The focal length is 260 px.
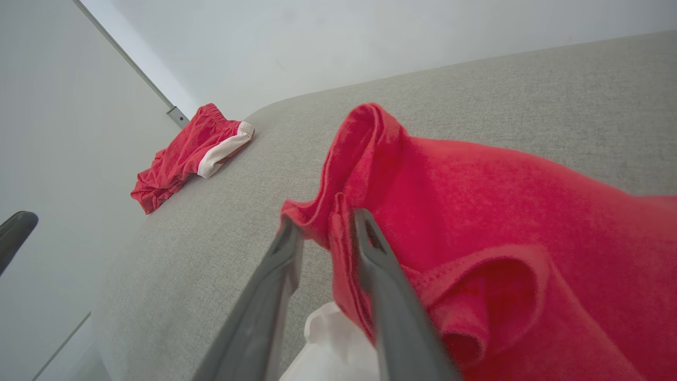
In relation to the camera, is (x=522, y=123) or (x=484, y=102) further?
(x=484, y=102)

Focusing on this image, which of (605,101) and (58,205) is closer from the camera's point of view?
(605,101)

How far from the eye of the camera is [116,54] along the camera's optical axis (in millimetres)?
810

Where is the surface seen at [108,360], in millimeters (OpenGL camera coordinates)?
(-245, -156, -256)

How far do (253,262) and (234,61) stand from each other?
716mm

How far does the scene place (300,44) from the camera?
574 millimetres

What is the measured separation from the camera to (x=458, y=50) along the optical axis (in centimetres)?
43.1

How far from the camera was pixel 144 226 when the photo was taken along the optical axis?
42.1 centimetres

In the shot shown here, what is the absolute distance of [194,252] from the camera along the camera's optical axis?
0.898 feet

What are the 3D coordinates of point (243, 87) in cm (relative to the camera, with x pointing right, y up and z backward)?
(-30.1, 37.7, -78.1)

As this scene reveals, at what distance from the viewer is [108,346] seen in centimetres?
27.0

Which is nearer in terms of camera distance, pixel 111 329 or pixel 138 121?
pixel 111 329

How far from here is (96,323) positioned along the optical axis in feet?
1.056

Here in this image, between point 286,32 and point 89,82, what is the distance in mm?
697

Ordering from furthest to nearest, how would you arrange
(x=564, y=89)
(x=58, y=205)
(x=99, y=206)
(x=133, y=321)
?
(x=99, y=206) > (x=58, y=205) > (x=133, y=321) > (x=564, y=89)

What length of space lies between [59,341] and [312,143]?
1.058m

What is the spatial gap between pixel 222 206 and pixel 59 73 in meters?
0.903

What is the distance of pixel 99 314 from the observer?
32.8 cm

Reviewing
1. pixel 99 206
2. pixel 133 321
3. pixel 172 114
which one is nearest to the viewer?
pixel 133 321

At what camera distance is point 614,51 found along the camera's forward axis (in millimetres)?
177

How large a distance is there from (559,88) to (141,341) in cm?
40.7

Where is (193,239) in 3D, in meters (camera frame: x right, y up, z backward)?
(-0.168, -0.032, -0.290)

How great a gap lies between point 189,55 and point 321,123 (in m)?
0.752
